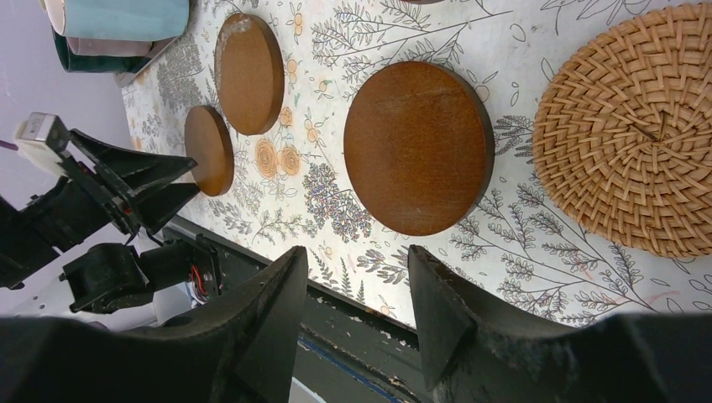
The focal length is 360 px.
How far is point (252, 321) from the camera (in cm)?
7.7
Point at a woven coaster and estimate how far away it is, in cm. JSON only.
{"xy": [621, 150], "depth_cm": 15.5}
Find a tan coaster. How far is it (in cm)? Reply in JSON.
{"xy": [419, 147], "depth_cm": 22.1}
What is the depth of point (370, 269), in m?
0.293
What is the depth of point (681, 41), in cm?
13.6
